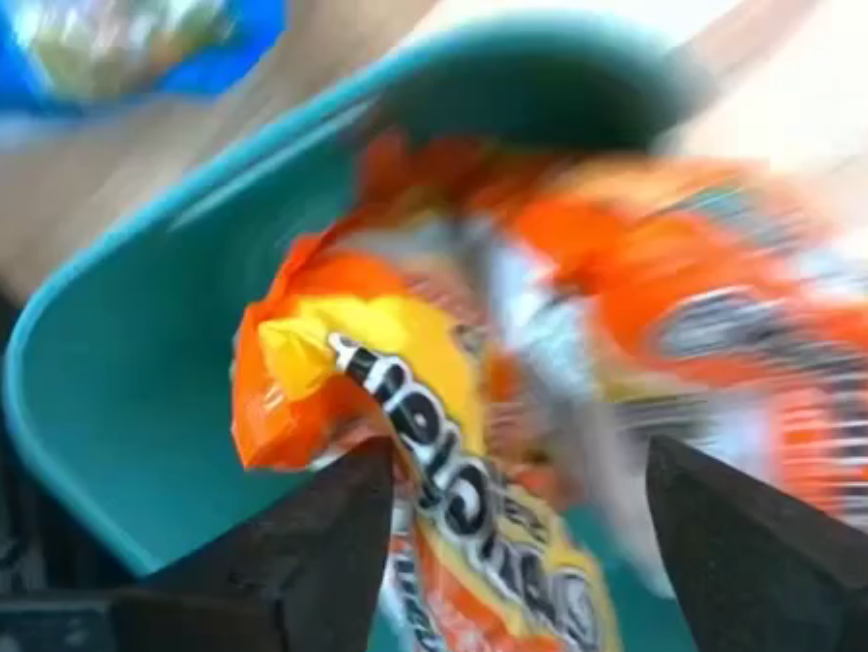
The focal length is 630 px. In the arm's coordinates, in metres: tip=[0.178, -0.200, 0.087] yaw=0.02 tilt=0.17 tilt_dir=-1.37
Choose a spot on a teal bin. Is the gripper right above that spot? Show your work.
Teal bin: at (97, 385)
Where the gripper would land: (489, 261)
Error right in the picture: about -0.095 m
Error up in the picture: about -0.007 m
Picture right, in the arm's axes = (cos(yaw), sin(yaw)) = (cos(0.02), sin(0.02)) = (1.000, 0.020)
Picture up, in the arm's axes = (-sin(yaw), cos(yaw)) = (-0.020, 1.000)
Move = error right * picture right + error up * picture up = -0.095 * (1.000, 0.020) + (-0.007) * (-0.020, 1.000) = (-0.095, -0.009) m
Goal = tip + move = (0.178, -0.200) + (-0.095, -0.009) = (0.083, -0.209) m
Distance to move = sqrt((-0.095)^2 + (-0.009)^2) = 0.095 m
Lined up (within 0.02 m)? 0.095 >= 0.02, so no
